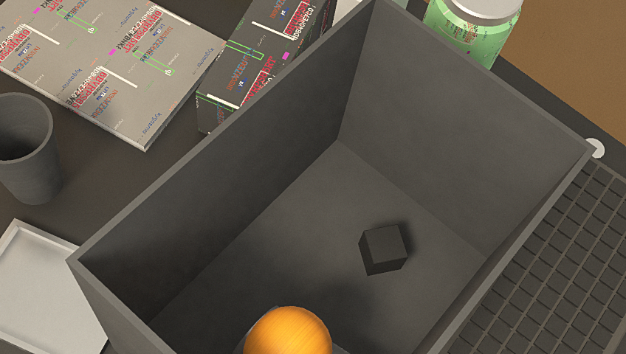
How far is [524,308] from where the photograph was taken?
66.0cm

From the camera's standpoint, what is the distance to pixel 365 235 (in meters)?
0.655

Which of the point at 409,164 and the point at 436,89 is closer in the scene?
the point at 436,89

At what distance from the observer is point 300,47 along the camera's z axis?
0.706 metres

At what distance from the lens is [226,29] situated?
2.587 feet

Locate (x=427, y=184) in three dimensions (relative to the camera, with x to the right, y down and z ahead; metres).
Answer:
(0.107, 0.007, 0.677)

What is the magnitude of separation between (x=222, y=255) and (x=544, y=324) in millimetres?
302

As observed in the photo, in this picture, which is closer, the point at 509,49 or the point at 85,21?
the point at 85,21

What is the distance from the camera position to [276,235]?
681 mm

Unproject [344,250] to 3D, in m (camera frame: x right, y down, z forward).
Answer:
(0.030, 0.070, 0.682)

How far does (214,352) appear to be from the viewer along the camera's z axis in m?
0.624

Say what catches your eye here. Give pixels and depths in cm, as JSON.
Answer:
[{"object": "box", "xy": [258, 54], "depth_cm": 68.9}, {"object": "cup", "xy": [22, 139], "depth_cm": 65.6}, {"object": "block", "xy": [382, 250], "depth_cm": 65.0}]

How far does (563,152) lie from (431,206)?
19.5cm

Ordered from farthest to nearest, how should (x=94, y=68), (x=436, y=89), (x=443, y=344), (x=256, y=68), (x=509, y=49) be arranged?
(x=509, y=49), (x=94, y=68), (x=256, y=68), (x=436, y=89), (x=443, y=344)

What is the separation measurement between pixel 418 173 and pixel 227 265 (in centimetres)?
19.7

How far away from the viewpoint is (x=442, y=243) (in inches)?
27.40

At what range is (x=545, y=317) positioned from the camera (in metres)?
0.658

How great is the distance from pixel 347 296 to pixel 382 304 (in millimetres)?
33
